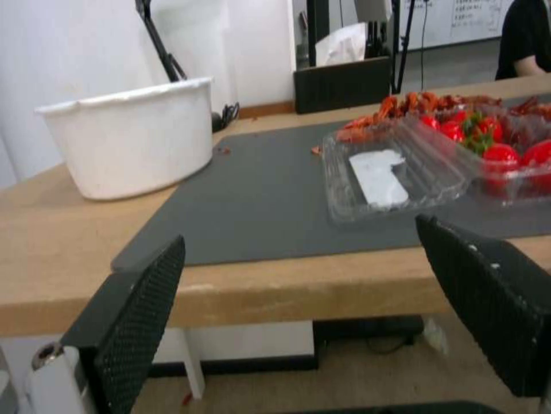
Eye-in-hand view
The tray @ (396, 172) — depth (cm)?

27.4 centimeters

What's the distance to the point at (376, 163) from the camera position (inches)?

11.9 inches

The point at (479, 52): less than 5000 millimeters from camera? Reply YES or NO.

YES

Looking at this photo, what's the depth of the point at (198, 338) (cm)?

105.9 centimeters

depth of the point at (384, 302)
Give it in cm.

17.4 centimeters

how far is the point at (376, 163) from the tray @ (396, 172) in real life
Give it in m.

0.031 meters

